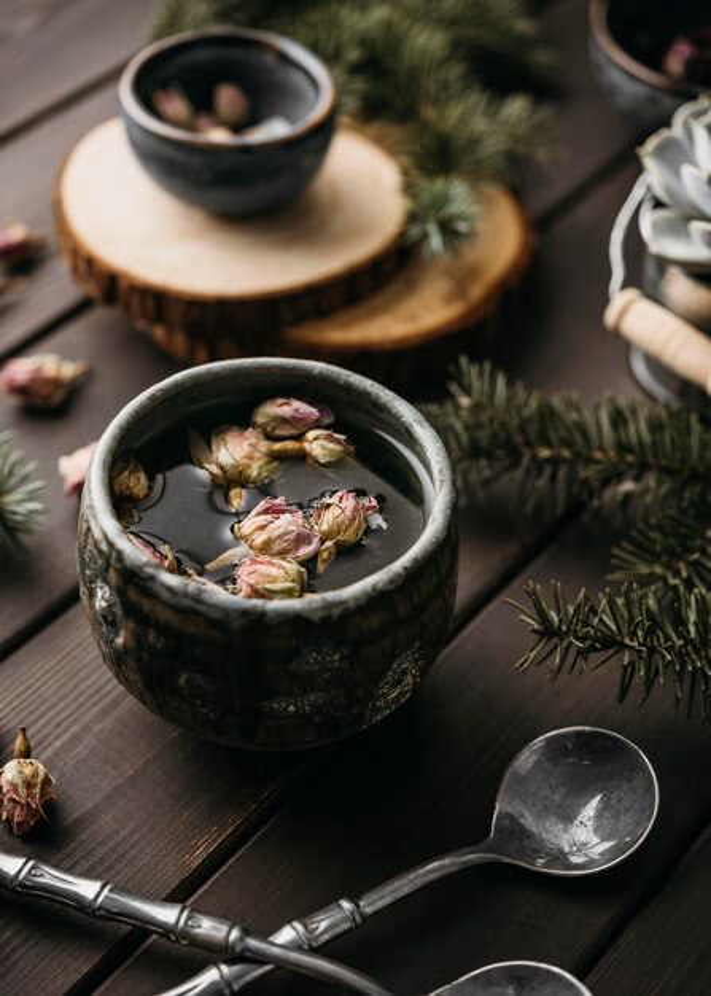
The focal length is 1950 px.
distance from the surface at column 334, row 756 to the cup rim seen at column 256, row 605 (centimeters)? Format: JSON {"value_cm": 8.0}
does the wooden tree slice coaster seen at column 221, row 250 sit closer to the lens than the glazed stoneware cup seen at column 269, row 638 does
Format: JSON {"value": false}
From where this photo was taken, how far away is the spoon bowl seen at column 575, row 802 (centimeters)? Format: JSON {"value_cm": 51.5}
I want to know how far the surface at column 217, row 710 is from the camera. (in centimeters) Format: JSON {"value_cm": 49.1}
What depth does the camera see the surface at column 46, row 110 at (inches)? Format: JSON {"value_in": 29.4}
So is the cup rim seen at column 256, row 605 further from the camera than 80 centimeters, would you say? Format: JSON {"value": false}
